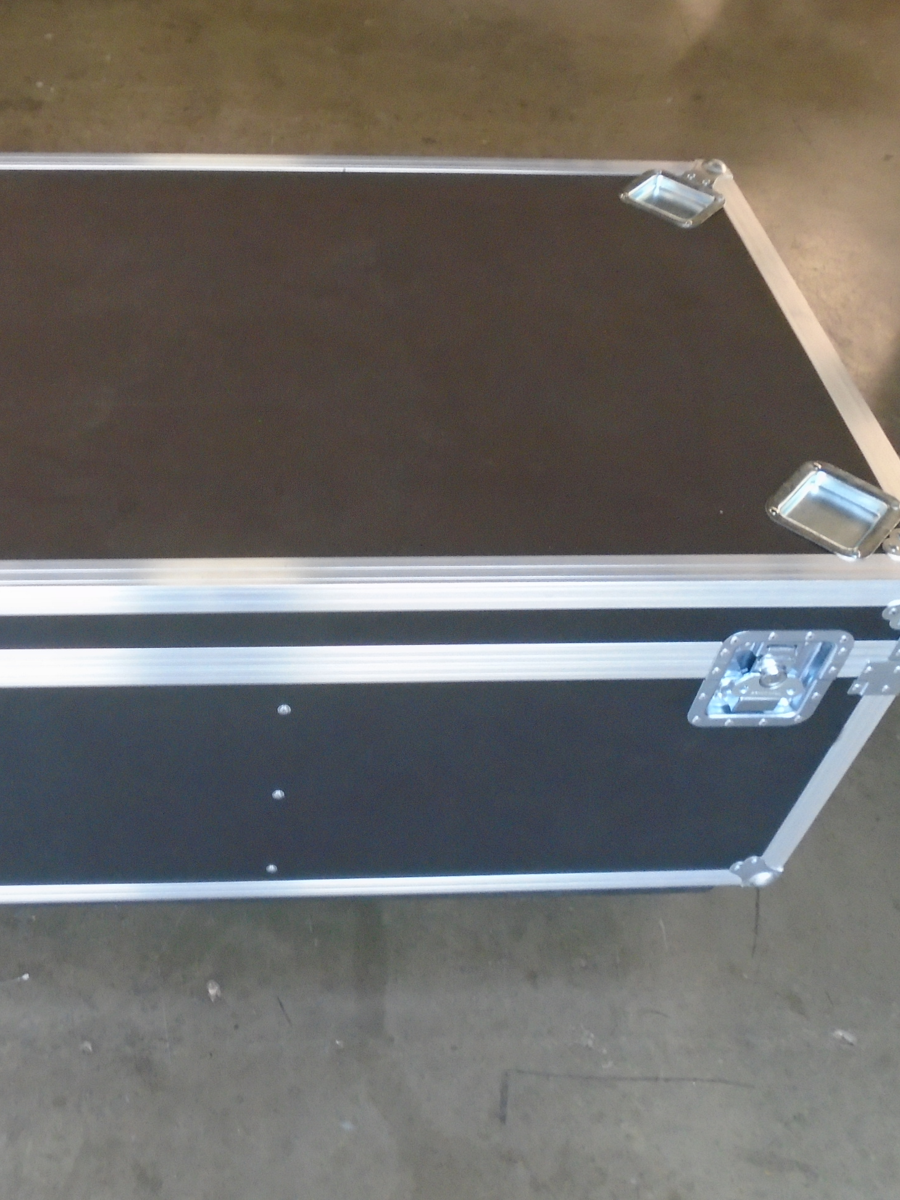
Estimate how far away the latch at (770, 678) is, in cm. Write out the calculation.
Opposite edges: (689, 721), (851, 636)
Actual span ≈ 15.5 cm
Span in the image = √((851 − 689)² + (721 − 636)²) = 183 px
Focal length ≈ 1200 px
Depth = focal length × actual span / span in the image = 1200 × 15.5 / 183 = 101.6 cm
